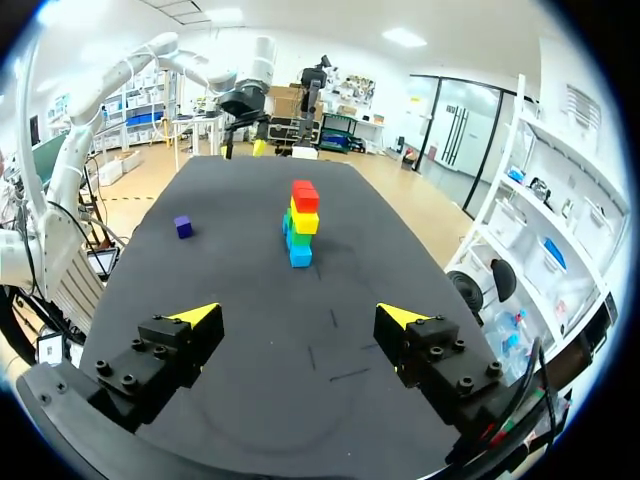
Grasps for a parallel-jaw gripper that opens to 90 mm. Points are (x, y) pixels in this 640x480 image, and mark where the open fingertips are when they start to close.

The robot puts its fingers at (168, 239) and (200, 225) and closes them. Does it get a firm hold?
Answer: Yes

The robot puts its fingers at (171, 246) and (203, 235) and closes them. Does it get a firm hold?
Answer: No

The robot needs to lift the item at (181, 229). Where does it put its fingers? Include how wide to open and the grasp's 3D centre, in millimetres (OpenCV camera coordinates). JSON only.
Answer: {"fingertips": [[172, 234], [195, 226]], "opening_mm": 51, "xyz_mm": [-245, -6, 371]}

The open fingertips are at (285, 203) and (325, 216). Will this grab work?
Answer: Yes

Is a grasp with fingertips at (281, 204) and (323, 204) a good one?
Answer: Yes

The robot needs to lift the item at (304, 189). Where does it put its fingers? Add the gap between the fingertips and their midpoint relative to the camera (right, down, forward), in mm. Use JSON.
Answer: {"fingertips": [[287, 204], [319, 206]], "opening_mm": 56, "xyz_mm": [-6, -48, 354]}

